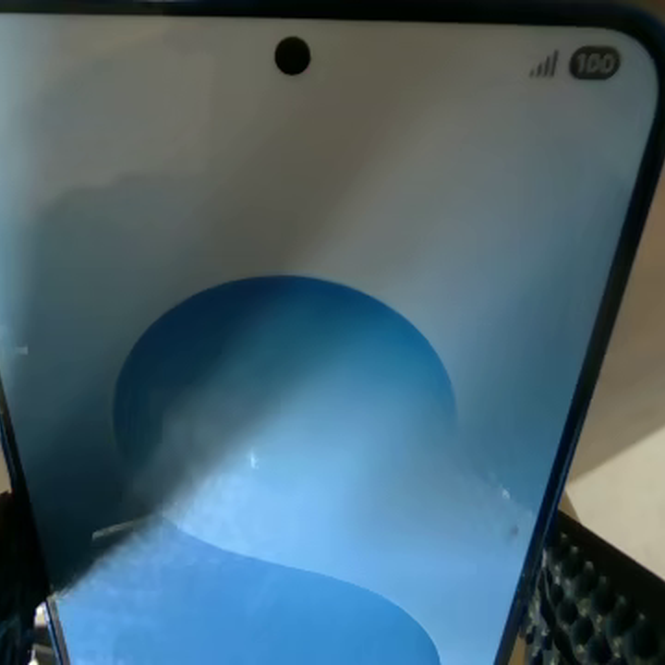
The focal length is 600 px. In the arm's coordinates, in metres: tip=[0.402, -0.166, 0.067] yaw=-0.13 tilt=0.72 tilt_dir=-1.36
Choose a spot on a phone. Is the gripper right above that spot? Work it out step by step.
Phone: pixel (294, 204)
Going straight down, the gripper lands at: (279, 545)
Offset right in the image: about 0.010 m
Offset up in the image: about 0.049 m
Image right, in the arm's axes = (cos(yaw), sin(yaw)) = (cos(-0.13), sin(-0.13)) = (0.992, -0.130)
Image up, in the arm's axes = (-sin(yaw), cos(yaw)) = (0.130, 0.992)
Move = offset right * image right + offset up * image up = 0.010 * (0.992, -0.130) + 0.049 * (0.130, 0.992) = (0.016, 0.047) m
Goal = tip + move = (0.402, -0.166) + (0.016, 0.047) = (0.418, -0.119) m
Distance to move = sqrt(0.016^2 + 0.047^2) = 0.050 m
Lined up (within 0.02 m)? 0.050 >= 0.02, so no
